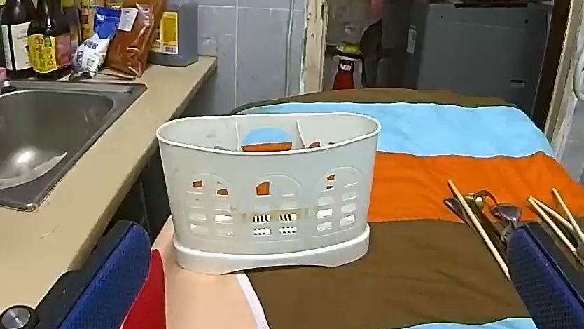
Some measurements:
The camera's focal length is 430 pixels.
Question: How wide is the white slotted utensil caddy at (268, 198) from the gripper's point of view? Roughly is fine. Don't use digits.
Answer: eighteen centimetres

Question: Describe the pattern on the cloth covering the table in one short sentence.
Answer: The cloth has wide bands of brown, light blue and orange.

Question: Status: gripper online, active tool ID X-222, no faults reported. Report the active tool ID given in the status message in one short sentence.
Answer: The active tool ID is X-222.

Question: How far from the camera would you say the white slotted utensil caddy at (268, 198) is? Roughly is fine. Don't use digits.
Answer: thirty-four centimetres

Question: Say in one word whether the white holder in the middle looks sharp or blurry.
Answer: Sharp

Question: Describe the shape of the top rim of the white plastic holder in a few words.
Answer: A long, rounded oval

